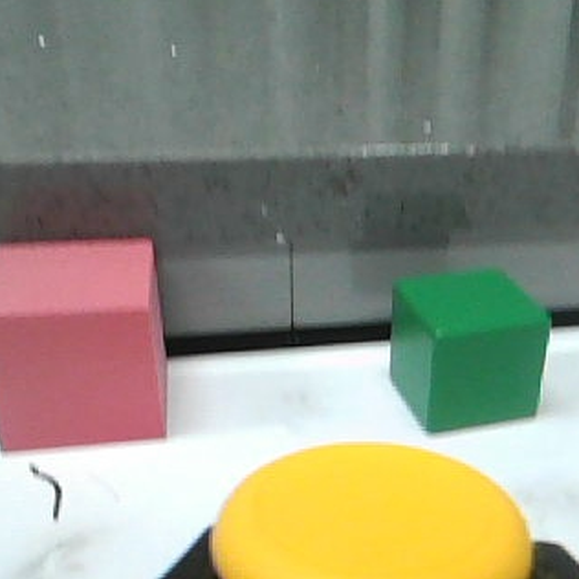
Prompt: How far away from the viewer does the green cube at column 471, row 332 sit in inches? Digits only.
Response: 13.2

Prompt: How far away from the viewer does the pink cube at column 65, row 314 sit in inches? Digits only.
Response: 12.1

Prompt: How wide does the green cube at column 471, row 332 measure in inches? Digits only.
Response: 2.6

